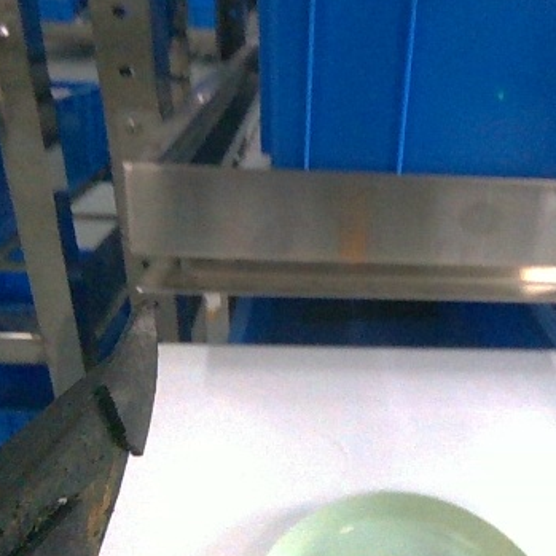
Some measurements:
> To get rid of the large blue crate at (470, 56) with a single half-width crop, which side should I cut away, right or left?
right
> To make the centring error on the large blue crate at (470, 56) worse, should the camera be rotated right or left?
left
